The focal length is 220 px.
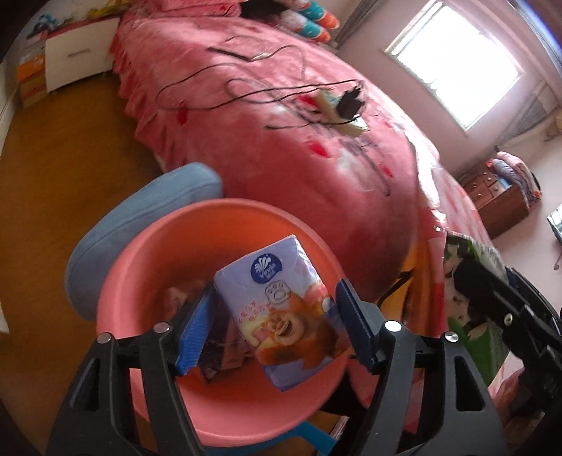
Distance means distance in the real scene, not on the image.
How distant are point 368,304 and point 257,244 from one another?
0.517 ft

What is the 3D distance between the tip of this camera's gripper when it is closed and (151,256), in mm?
106

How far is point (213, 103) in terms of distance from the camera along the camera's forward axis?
0.347 metres

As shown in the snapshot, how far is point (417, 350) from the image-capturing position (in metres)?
0.061

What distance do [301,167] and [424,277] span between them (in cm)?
22.5

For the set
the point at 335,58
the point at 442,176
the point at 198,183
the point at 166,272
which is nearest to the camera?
the point at 166,272

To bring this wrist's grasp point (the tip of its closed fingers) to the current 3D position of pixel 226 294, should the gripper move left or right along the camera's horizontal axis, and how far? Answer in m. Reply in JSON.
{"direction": "left", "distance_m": 0.025}

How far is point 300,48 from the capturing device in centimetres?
91.3

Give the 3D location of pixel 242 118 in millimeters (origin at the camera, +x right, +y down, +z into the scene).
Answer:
(-62, -191, 333)

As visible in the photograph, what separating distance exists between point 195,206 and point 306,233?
10.8cm

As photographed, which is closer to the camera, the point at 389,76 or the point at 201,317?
the point at 201,317

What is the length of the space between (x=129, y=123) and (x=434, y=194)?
1.142 metres

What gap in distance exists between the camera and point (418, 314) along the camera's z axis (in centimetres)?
14.6

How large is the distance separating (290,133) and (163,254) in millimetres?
269

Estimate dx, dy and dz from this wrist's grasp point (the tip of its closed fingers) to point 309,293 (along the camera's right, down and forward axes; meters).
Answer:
(0.016, -0.003, -0.027)

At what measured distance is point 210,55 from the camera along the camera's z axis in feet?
1.351

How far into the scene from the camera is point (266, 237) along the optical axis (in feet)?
0.730

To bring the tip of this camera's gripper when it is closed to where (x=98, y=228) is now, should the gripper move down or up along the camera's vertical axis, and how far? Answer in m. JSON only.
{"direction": "up", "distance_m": 0.036}

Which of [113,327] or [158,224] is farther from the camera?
[158,224]

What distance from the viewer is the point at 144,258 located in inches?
5.61

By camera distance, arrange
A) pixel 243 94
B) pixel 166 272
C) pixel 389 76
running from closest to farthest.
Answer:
pixel 166 272 → pixel 243 94 → pixel 389 76

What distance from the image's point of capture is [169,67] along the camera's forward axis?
388mm

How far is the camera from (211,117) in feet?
1.129

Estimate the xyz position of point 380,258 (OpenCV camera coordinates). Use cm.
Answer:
(16.0, 4.6, 30.6)

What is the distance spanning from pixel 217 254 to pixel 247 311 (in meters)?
0.157

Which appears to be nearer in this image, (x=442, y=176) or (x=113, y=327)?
(x=113, y=327)

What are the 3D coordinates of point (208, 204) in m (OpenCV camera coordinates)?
(-0.059, -0.021, 0.177)
